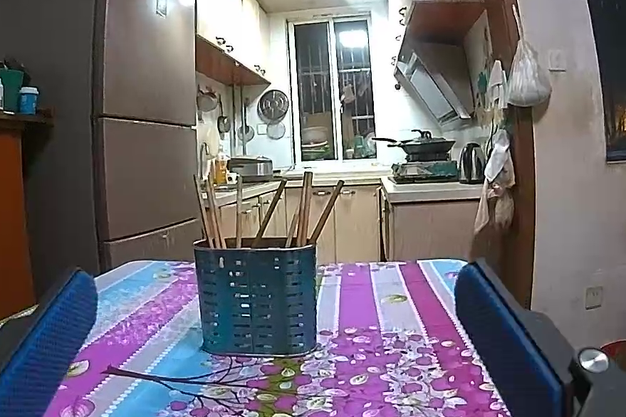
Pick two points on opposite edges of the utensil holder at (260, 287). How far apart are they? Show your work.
Actual size ≈ 14.2 cm
Opposite edges: (199, 298), (316, 296)
Size in pixels = √((316 − 199)² + (298 − 296)²) = 117 px
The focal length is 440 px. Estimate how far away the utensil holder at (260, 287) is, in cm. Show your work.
Depth = focal length × actual size ÷ size in pixels = 440 × 14.2 ÷ 117 = 53.4 cm
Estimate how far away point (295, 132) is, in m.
4.01
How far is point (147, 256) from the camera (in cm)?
128.6
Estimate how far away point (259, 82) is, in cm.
381.1
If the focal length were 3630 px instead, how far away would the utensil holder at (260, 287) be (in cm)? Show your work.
Depth = focal length × actual size ÷ size in pixels = 3630 × 14.2 ÷ 117 = 440.6 cm
